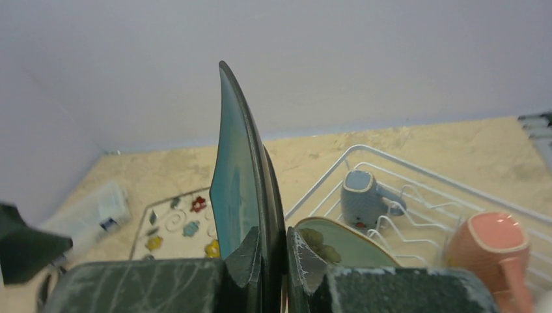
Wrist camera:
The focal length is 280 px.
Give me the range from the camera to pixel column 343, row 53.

0.537 m

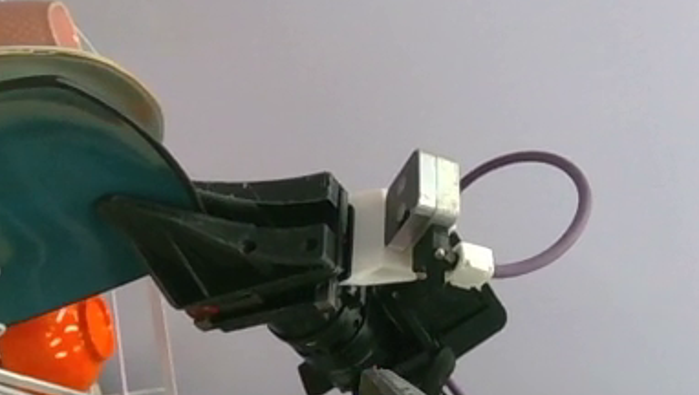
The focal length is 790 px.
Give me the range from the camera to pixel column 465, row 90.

0.769 m

